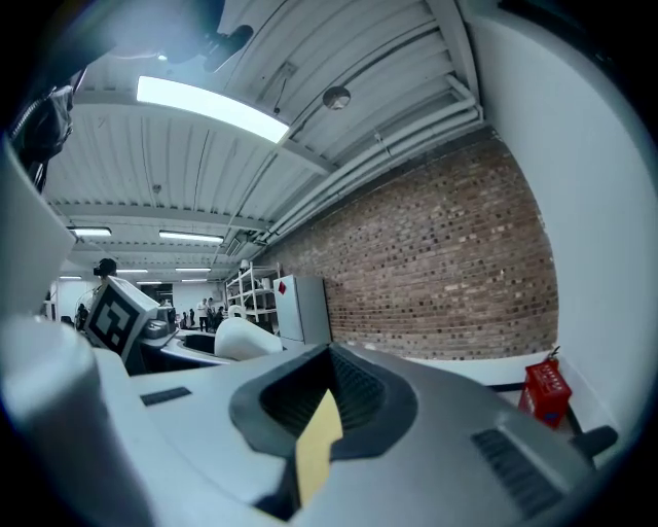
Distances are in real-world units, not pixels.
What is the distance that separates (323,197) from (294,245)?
1.149 metres

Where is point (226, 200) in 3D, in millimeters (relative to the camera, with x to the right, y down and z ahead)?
(-1618, -1006, 2048)

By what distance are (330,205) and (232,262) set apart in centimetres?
382.4

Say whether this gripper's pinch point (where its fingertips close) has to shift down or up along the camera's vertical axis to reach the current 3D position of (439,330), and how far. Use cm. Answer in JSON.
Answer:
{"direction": "down", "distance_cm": 57.5}

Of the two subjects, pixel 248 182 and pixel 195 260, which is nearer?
pixel 248 182

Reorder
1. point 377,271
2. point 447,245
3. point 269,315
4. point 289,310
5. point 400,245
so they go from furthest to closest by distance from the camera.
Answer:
point 269,315
point 289,310
point 377,271
point 400,245
point 447,245

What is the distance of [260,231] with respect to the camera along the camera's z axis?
9.426 feet

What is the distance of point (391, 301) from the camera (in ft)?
5.209

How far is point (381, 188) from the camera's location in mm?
1649

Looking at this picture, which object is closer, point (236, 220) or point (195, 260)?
point (236, 220)

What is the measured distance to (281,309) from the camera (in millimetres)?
1987

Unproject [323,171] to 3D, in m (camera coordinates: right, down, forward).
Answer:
(-0.091, -1.120, 1.694)

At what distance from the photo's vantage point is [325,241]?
2246 millimetres

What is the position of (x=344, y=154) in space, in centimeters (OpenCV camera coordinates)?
(17.3, -136.6, 169.1)

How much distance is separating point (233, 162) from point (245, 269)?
2.373m

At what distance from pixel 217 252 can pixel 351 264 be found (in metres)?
3.432

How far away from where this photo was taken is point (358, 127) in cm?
130.2

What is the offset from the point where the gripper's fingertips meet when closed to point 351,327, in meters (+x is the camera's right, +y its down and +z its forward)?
(0.268, 0.763, 1.821)

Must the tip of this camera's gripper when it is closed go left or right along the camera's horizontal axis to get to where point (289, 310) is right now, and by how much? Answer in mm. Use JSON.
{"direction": "left", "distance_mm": 514}

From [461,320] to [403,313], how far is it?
56.3 cm

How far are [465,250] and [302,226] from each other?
230.0cm

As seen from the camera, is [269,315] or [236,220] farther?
[269,315]

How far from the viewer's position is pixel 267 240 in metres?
2.992

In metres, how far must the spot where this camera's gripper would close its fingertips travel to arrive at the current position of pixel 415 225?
1.624

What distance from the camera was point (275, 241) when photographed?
10.612ft

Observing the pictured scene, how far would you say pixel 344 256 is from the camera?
200.5 cm

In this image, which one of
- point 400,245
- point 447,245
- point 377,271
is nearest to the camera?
point 447,245
